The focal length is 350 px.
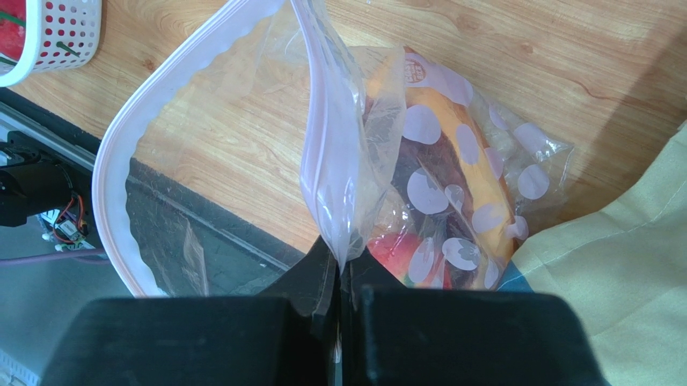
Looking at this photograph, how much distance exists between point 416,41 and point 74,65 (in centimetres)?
37.3

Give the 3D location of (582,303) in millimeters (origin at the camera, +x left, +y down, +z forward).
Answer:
(-148, 68, 208)

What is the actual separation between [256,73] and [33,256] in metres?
0.490

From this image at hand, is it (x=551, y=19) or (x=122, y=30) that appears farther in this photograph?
(x=122, y=30)

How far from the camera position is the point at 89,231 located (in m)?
0.477

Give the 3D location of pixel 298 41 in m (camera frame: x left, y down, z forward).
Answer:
(0.038, -0.140, 0.320)

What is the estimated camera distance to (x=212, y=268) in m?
0.425

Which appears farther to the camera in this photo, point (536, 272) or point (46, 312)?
point (46, 312)

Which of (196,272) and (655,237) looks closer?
(655,237)

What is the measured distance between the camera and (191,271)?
43.3cm

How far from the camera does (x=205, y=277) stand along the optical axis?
0.432 meters

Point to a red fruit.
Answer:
[395,250]

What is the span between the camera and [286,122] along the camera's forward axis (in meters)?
0.345

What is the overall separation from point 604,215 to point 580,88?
3.91 inches

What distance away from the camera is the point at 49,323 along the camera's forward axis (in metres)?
0.575

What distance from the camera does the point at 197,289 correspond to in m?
0.434

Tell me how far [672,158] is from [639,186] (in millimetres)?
21

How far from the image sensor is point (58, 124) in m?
0.468

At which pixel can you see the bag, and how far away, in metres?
(338, 161), 0.103 metres
